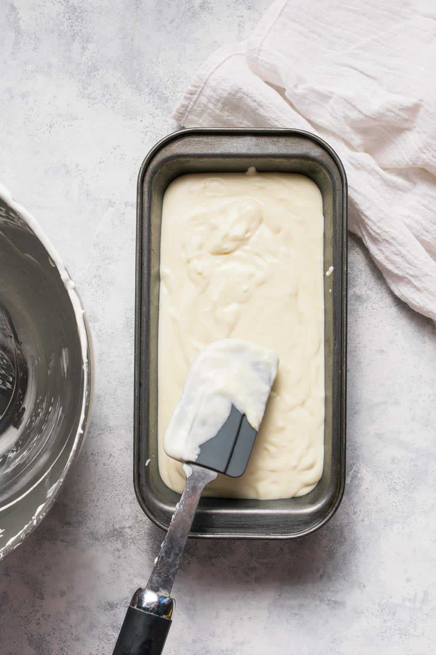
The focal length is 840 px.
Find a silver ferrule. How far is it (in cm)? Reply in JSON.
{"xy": [153, 602], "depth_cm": 47.9}
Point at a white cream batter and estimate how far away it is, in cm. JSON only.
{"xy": [255, 301], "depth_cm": 53.3}
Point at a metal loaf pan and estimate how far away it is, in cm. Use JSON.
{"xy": [147, 321], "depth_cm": 52.3}
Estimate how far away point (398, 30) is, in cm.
55.4
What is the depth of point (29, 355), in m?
0.562
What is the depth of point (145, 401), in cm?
52.1
